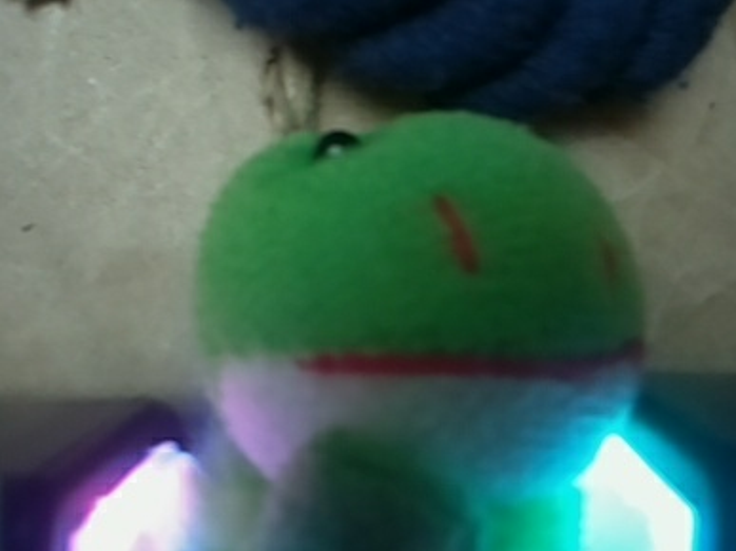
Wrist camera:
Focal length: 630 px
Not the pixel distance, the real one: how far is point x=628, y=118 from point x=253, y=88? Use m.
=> 0.042 metres.
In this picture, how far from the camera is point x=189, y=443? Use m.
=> 0.064 metres.
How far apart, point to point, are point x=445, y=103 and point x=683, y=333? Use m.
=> 0.039 metres.
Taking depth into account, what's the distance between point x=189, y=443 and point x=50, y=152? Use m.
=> 0.033 metres.
